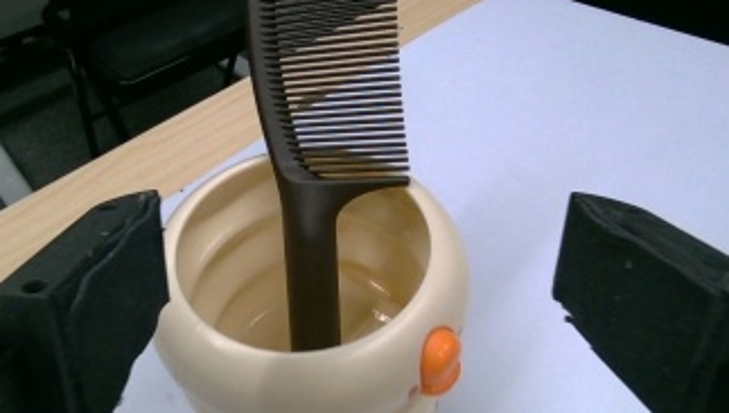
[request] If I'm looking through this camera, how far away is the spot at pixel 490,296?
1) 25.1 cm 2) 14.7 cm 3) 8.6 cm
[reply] 1
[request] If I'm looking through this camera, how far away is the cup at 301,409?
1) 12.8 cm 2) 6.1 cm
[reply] 1
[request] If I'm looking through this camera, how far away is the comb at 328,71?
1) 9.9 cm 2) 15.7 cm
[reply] 2
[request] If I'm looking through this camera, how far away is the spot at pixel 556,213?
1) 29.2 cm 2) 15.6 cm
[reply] 1
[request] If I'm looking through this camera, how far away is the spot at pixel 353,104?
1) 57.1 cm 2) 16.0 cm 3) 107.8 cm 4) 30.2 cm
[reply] 2
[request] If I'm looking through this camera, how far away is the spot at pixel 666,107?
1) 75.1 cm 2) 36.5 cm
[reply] 2
